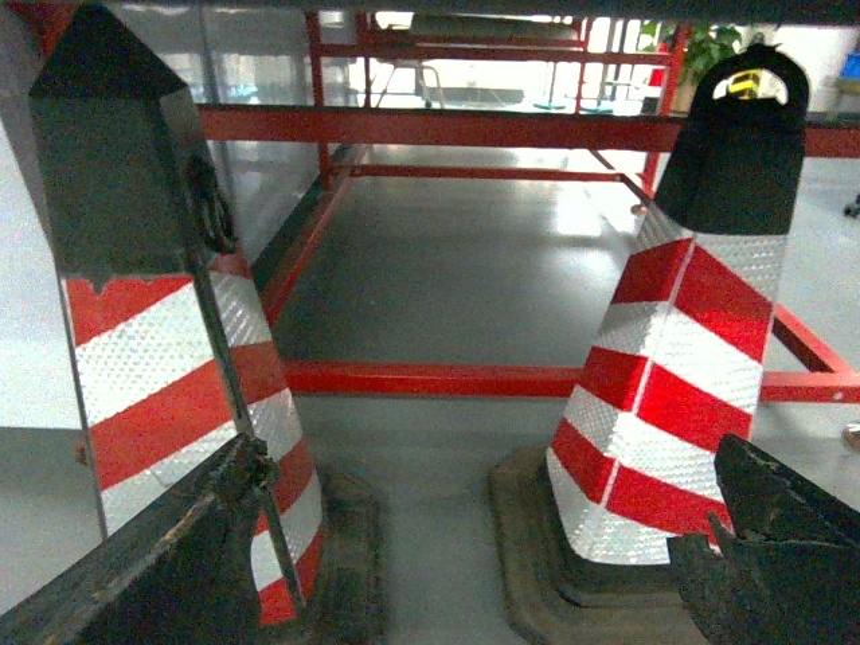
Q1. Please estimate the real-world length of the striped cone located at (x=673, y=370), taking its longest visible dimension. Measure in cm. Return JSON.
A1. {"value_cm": 56.8}

